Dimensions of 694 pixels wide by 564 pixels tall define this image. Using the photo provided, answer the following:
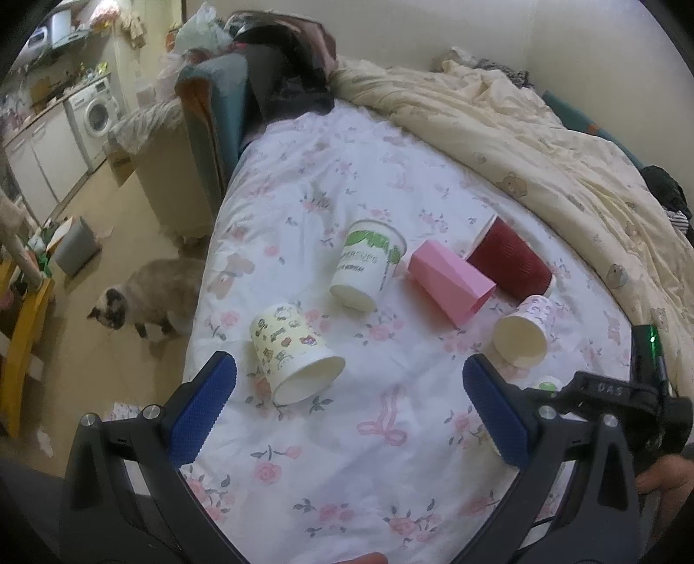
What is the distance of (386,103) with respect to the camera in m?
0.623

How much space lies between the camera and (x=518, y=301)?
1.037ft

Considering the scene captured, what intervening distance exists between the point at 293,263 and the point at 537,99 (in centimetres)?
133.6

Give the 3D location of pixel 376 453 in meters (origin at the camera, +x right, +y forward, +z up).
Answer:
(0.024, 0.200, -0.155)

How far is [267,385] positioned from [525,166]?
0.587m

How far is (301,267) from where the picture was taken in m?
0.314

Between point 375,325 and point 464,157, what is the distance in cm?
44.7

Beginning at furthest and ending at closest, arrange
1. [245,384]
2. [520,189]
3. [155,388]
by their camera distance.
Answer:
[155,388]
[520,189]
[245,384]

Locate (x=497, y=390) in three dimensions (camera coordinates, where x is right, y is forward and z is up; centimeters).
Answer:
(5.3, 7.9, -4.0)

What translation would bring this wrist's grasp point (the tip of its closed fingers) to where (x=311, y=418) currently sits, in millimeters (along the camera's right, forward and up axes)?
(-34, 87, -92)

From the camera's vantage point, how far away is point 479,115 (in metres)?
0.593

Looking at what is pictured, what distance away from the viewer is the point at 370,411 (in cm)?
22.6

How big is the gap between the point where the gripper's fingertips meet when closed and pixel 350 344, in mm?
136

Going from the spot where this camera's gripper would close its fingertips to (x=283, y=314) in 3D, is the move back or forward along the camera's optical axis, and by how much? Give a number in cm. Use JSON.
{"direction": "forward", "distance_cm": 8.9}

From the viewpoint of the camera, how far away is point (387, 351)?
0.861 feet

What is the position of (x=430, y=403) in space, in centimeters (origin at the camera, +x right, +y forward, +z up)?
(8.0, 23.4, -12.2)

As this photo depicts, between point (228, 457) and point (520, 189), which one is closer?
point (228, 457)

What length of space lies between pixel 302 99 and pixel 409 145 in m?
0.424

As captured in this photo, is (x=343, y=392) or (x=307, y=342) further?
(x=343, y=392)

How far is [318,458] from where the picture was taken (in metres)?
0.191

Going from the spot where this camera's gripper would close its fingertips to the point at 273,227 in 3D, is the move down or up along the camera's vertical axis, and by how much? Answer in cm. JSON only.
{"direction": "up", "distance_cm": 10.3}

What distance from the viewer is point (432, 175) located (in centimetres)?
48.1

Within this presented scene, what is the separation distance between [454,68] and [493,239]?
1140 mm

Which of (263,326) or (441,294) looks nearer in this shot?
(263,326)

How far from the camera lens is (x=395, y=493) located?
0.581 feet

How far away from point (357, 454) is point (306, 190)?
366 mm

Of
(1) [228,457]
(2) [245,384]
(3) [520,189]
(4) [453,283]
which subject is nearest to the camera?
(1) [228,457]
